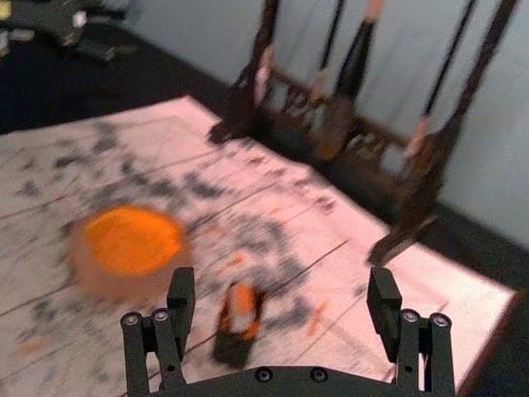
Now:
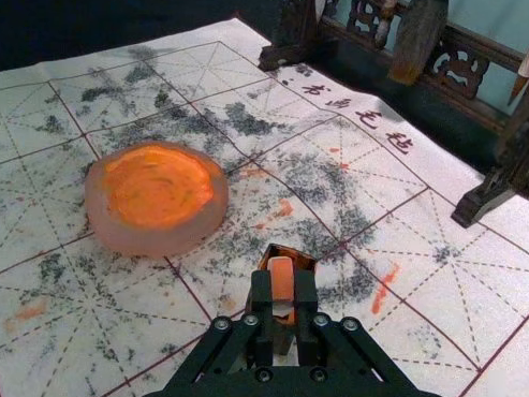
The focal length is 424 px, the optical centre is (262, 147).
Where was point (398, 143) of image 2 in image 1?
[324, 204]
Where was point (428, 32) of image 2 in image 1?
[344, 121]
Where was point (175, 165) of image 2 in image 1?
[146, 224]
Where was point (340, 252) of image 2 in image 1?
[282, 291]
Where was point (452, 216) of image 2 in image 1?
[366, 260]
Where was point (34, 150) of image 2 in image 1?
[16, 212]
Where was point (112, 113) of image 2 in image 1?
[83, 179]
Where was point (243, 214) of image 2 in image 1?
[203, 263]
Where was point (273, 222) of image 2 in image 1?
[227, 270]
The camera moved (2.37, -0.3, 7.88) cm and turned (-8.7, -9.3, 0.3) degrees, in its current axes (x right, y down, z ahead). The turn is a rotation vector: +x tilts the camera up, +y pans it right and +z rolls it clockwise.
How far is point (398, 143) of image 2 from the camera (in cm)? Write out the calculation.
Same point in image 1: (324, 204)
Lens distortion: small
Without the rotation = (324, 204) rotated by (8.7, 9.3, -0.3) degrees = (396, 140)
Shift in y = 140 - 143 = -3 px, too small to triangulate
Depth ≈ 36.0 cm
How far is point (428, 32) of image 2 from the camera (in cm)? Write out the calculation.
Same point in image 1: (344, 121)
Lens distortion: small
Without the rotation = (344, 121) rotated by (8.7, 9.3, -0.3) degrees = (421, 52)
Shift in y = 52 - 32 = 20 px
Pixels from centre = 52 - 147 = -95 px
Depth = (focal length * move down - pixels from centre * move ahead) / shift = (424 * (-0.3) - (-95) * 7.88) / 20 = (-127.2 - (-748.6)) / 20 = 621.4 / 20 = 31.1 cm
